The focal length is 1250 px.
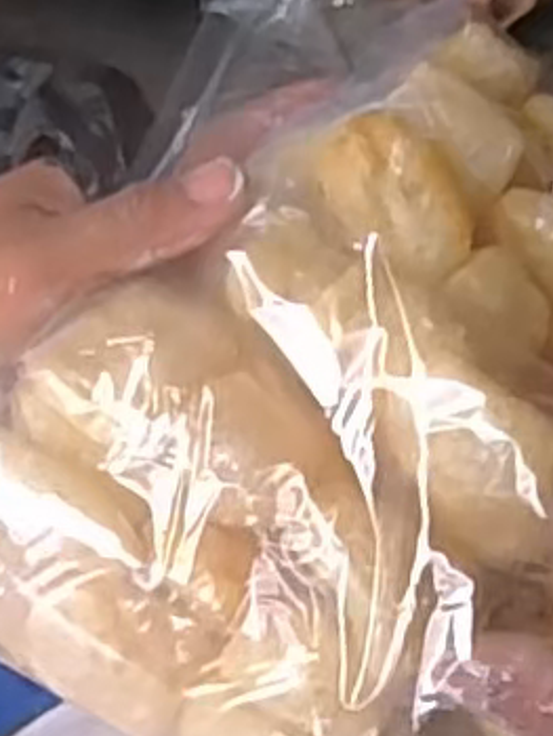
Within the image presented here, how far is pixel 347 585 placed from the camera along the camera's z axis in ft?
0.996

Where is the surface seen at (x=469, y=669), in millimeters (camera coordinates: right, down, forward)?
(45, 70, 290)

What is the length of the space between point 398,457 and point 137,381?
0.067 m

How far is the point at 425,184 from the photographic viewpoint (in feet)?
1.116

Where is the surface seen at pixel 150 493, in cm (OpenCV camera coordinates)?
(-3.0, 3.0, 30.5)

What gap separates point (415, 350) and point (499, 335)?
0.117 feet

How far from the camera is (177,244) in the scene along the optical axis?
34.3cm

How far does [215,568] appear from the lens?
0.307 metres

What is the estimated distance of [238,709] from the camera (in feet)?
1.032

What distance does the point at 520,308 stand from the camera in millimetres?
349

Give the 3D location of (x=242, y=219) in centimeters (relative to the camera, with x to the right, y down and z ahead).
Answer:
(-0.9, -4.1, 34.3)

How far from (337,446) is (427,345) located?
3.4 centimetres

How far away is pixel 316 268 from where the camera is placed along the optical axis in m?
0.329

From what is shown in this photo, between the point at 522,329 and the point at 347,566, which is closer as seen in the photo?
the point at 347,566

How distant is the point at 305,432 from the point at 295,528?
0.082 feet

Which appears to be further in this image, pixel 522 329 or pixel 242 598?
pixel 522 329

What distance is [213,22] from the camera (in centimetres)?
36.6

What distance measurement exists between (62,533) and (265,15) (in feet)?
0.535

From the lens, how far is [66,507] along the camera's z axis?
0.311 m

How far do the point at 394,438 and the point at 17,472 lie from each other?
94mm
